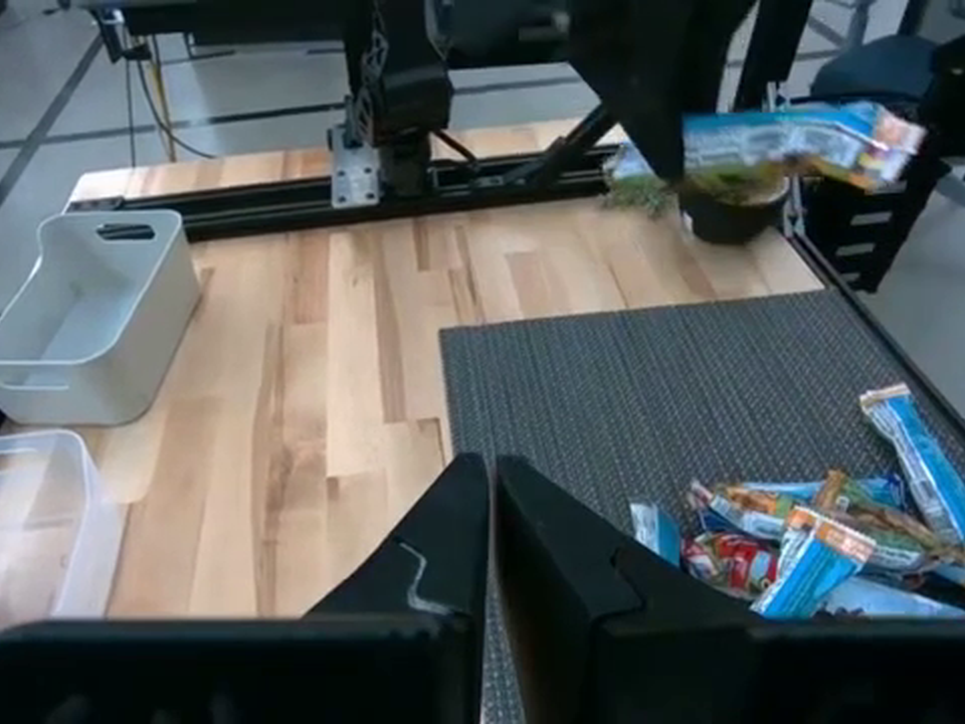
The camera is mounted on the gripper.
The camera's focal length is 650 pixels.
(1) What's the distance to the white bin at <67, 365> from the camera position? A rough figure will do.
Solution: 47 centimetres
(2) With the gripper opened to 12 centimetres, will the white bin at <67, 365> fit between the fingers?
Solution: no
